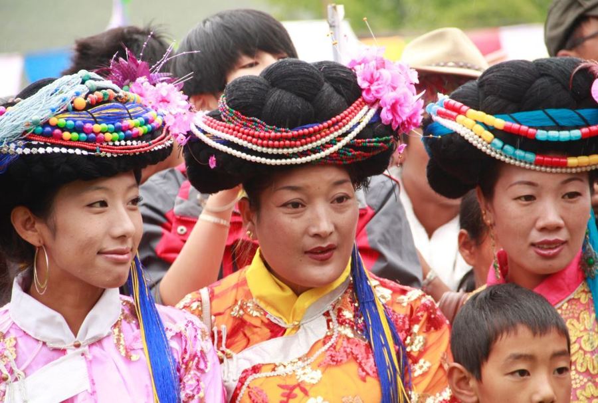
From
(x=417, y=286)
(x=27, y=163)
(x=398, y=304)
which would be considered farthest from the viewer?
(x=417, y=286)

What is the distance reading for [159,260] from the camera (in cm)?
779

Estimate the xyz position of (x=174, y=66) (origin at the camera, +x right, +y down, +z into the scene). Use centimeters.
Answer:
(-63, -68, 862)

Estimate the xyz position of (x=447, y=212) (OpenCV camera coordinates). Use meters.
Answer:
(0.80, 0.06, 9.23)

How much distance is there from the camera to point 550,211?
6.04m

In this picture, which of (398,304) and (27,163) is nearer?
(27,163)

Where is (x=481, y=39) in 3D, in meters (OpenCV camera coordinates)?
(2.56, -2.27, 23.97)

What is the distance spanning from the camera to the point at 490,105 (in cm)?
619

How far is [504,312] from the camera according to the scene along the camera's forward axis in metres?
5.89

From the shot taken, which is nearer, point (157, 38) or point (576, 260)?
point (576, 260)

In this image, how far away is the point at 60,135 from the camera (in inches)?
208

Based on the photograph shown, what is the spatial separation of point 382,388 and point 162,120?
1197 millimetres

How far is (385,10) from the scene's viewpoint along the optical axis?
39.4 metres

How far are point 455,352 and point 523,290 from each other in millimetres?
342

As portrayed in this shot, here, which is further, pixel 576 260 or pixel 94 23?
pixel 94 23

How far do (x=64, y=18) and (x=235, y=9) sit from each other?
28.0m

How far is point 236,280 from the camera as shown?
6.68 meters

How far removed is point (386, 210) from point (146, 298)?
2.11 metres

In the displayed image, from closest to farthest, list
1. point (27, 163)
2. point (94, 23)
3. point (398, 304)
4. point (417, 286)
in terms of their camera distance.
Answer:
point (27, 163) < point (398, 304) < point (417, 286) < point (94, 23)

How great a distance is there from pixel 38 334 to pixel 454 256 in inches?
145

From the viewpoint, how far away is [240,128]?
5965 millimetres

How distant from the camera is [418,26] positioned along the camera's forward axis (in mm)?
38344

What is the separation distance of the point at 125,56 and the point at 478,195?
8.69 ft
